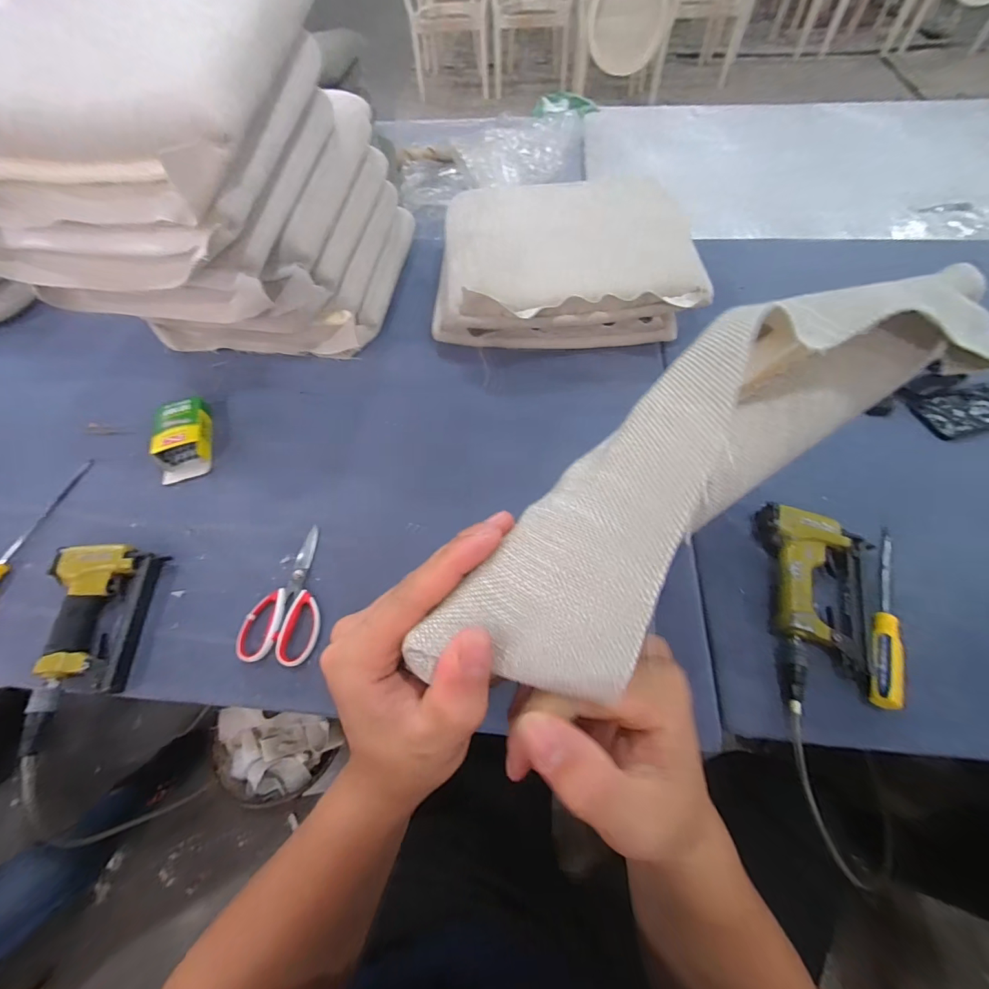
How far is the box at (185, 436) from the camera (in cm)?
72.3
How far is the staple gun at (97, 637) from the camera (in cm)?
56.7
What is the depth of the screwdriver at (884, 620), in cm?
53.1
